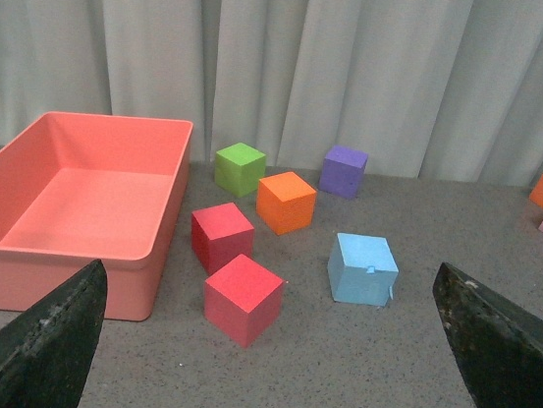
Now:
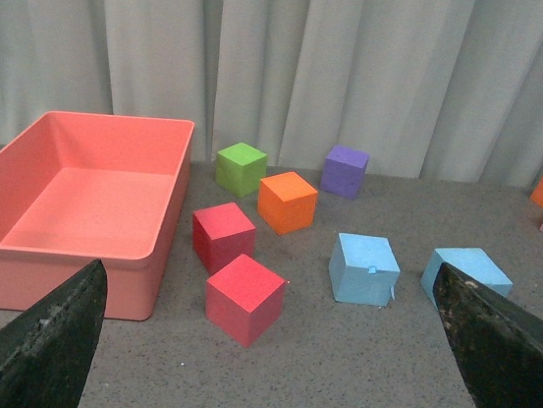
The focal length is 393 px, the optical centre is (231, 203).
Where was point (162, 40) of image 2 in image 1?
[160, 41]
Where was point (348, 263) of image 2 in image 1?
[346, 264]
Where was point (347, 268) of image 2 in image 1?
[345, 268]
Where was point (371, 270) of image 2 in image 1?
[370, 270]
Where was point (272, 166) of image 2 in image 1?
[271, 166]
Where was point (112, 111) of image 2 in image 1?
[111, 111]
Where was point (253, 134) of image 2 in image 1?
[252, 134]
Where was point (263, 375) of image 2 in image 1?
[262, 375]
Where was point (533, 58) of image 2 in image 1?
[532, 57]
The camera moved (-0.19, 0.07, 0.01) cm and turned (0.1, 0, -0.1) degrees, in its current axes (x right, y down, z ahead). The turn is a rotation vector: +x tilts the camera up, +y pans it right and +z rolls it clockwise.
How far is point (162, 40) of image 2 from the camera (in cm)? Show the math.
Match in image 1: (160, 41)
Lens distortion: small
Corrected for the turn = (160, 41) rotated by (-0.1, 0, 0.1) degrees = (160, 42)
Shift in x = 160 − 162 = -2 px, too small to triangulate
Estimated depth ≈ 62.8 cm
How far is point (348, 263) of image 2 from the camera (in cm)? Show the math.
Match in image 1: (346, 264)
Lens distortion: small
Corrected for the turn = (346, 264) rotated by (-0.1, 0, 0.1) degrees = (346, 265)
Shift in x = 346 − 348 = -2 px, too small to triangulate
Estimated depth ≈ 43.2 cm
